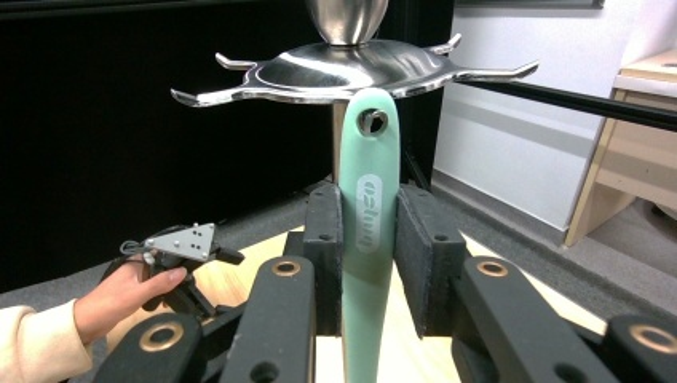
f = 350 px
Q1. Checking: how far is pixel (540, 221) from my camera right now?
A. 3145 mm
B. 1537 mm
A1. B. 1537 mm

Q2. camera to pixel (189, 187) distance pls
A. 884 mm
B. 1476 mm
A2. B. 1476 mm

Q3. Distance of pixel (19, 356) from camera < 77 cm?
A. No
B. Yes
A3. B. Yes

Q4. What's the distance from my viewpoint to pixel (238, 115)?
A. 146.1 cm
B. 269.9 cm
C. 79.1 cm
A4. A. 146.1 cm

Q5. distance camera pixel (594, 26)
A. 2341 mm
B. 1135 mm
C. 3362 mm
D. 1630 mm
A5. B. 1135 mm

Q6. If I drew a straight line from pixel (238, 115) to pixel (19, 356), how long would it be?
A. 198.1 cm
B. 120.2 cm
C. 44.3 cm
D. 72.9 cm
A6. B. 120.2 cm

